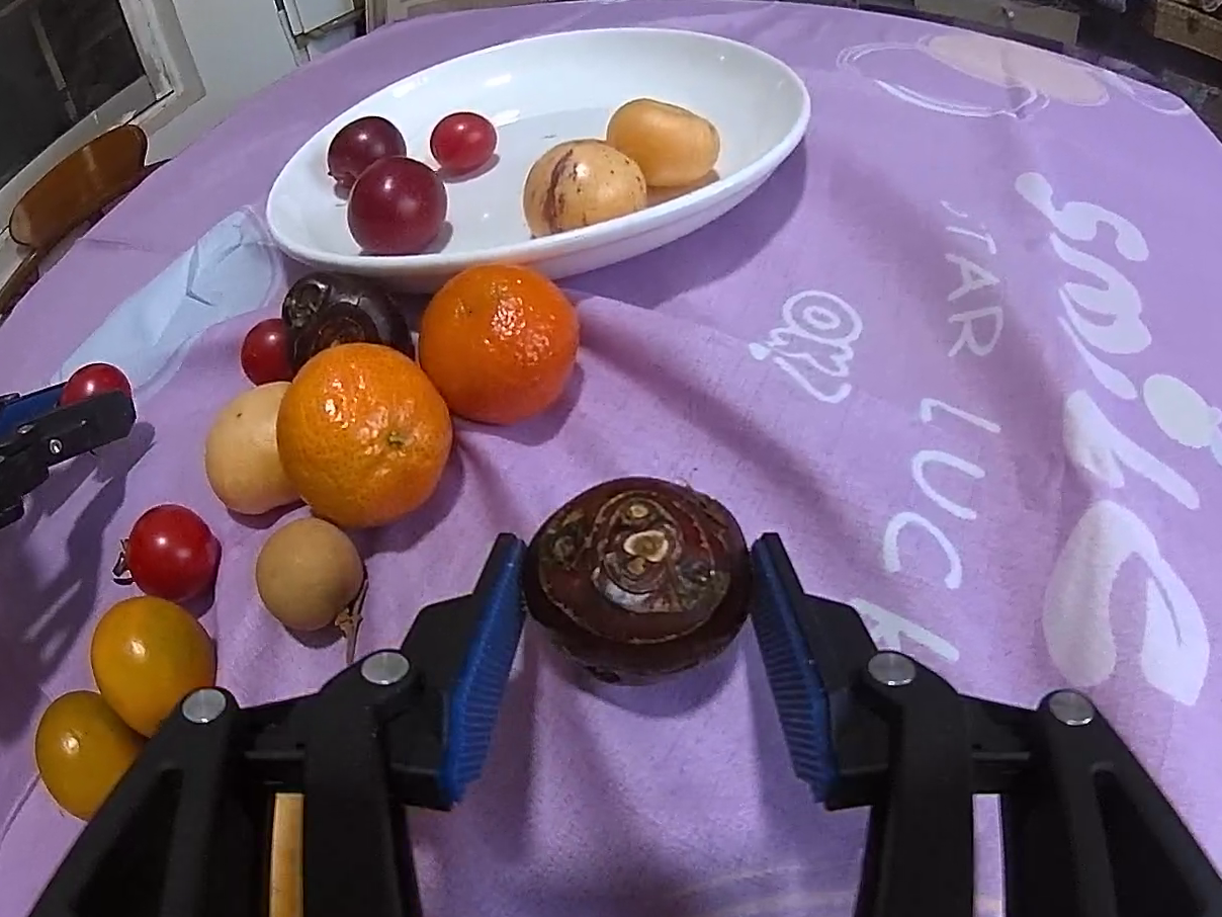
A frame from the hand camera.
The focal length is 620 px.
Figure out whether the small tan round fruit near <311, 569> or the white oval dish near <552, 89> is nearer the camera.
The small tan round fruit
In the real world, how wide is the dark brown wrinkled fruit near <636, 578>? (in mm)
40 mm
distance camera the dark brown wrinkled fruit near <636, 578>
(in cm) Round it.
10 cm
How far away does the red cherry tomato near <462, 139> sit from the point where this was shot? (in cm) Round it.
27 cm
